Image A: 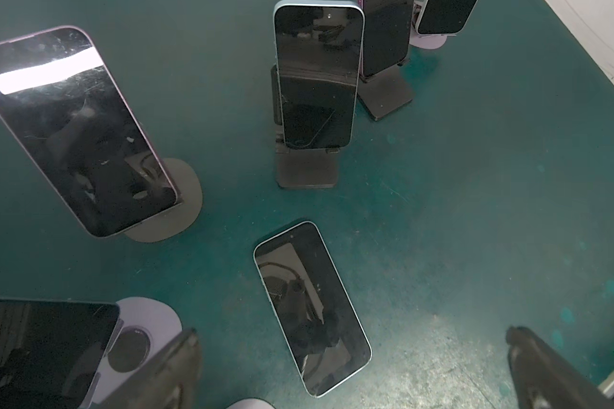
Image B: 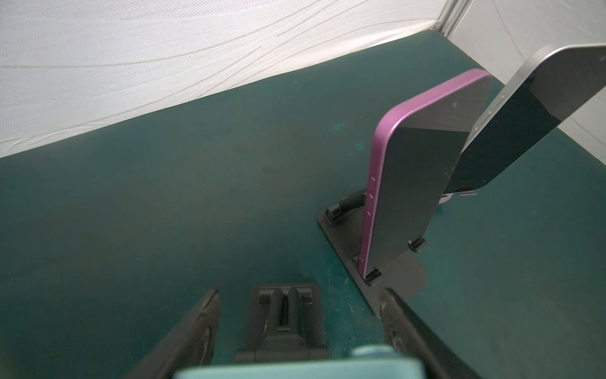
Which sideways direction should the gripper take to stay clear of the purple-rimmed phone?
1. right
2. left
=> 2.
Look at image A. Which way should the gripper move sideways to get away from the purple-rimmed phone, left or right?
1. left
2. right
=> 2.
